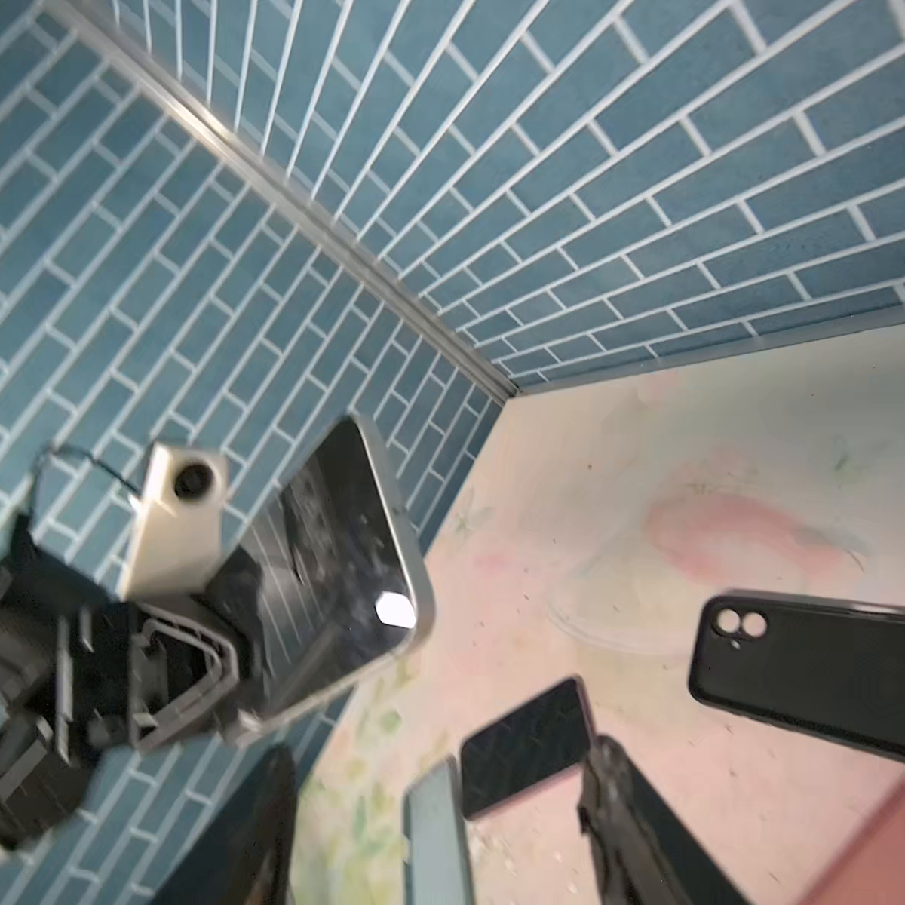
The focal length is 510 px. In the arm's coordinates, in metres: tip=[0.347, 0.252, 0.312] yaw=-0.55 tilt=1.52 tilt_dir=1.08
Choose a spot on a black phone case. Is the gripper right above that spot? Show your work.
Black phone case: pixel (869, 676)
Where the gripper would land: below the image
Offset right in the image ~ 0.057 m
Offset up in the image ~ 0.138 m
Image right, in the arm's axes = (cos(yaw), sin(yaw)) = (cos(-0.55), sin(-0.55)) = (0.853, -0.523)
Image up, in the arm's axes = (-sin(yaw), cos(yaw)) = (0.523, 0.853)
Move = offset right * image right + offset up * image up = 0.057 * (0.853, -0.523) + 0.138 * (0.523, 0.853) = (0.121, 0.088) m
New position = tip + move = (0.347, 0.252) + (0.121, 0.088) = (0.468, 0.340) m
Length of the move = sqrt(0.121**2 + 0.088**2) = 0.150 m
Lined up (within 0.02 m)? 0.150 >= 0.02, so no
